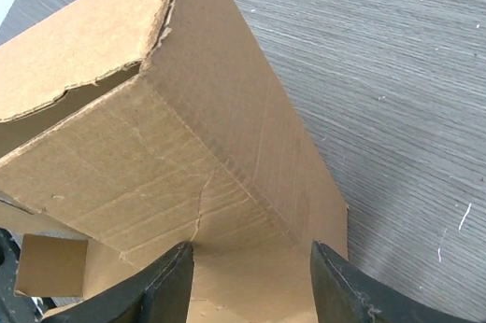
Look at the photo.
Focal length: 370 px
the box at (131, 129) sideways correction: Left: 31 millimeters.
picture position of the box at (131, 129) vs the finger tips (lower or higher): Higher.
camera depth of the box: 100 millimeters.
